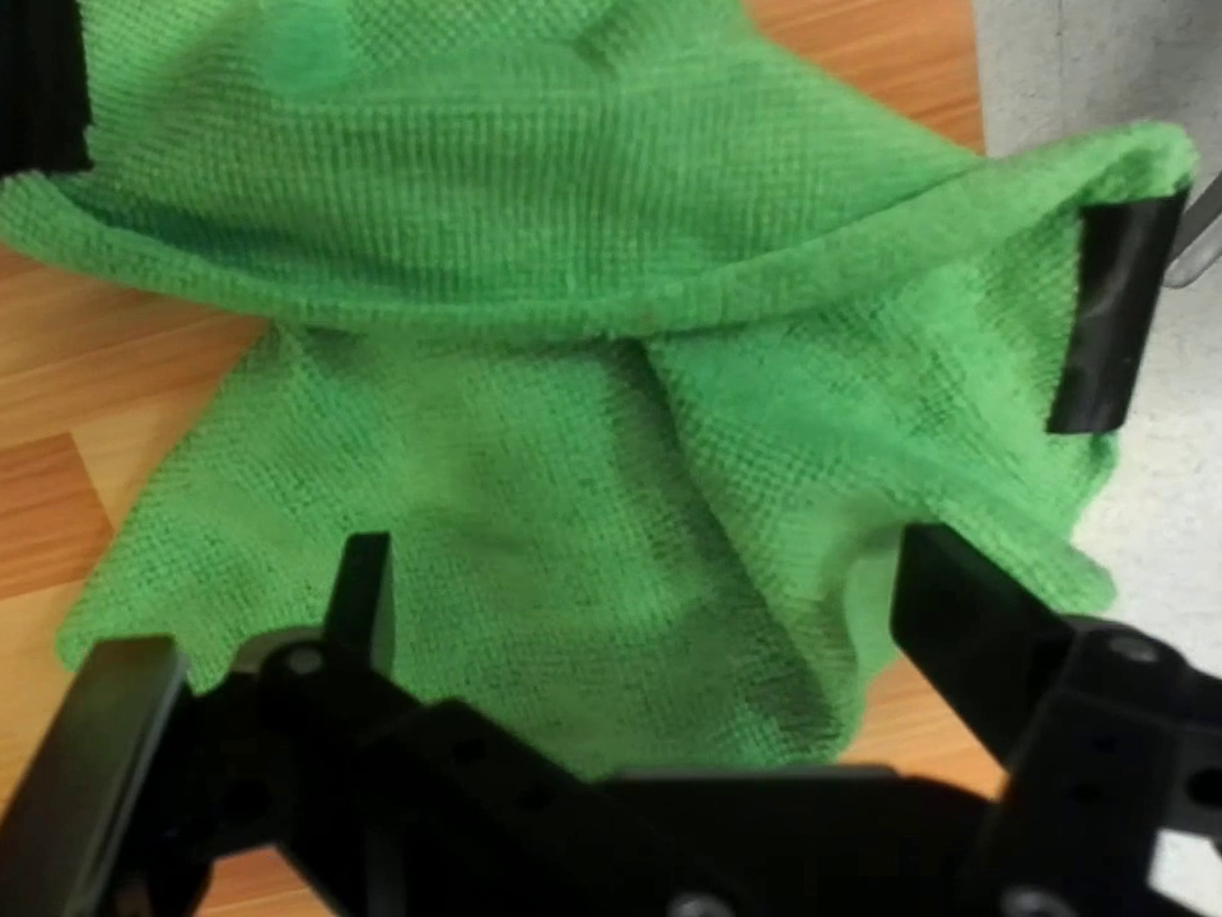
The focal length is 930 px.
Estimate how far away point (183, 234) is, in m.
0.15
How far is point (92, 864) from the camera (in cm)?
8.2
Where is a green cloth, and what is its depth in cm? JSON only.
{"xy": [670, 303], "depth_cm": 15.5}
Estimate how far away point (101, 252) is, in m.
0.15
